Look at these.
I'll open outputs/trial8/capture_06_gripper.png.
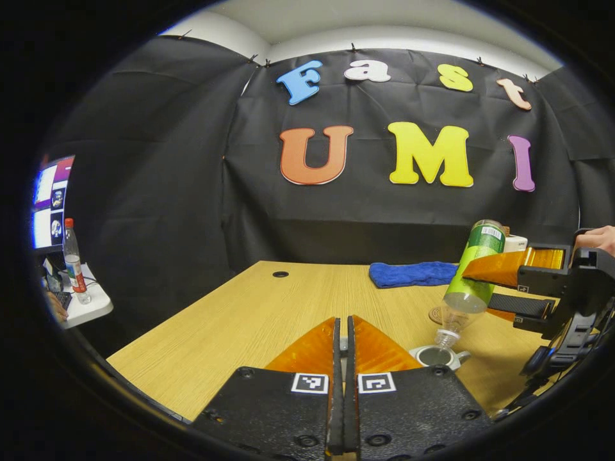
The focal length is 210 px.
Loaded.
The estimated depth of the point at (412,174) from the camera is 0.657 m.
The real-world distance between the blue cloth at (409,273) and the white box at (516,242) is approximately 0.365 m.
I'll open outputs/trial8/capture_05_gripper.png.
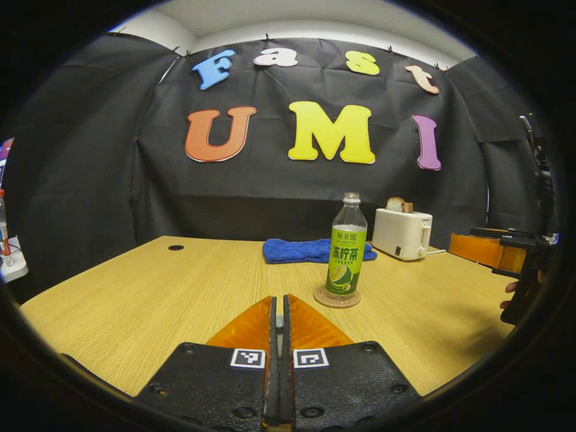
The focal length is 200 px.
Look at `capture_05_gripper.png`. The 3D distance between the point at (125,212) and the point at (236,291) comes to 0.718 m.
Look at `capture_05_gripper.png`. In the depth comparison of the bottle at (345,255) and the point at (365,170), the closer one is the bottle at (345,255).
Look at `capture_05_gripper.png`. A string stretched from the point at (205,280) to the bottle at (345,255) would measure 0.284 m.
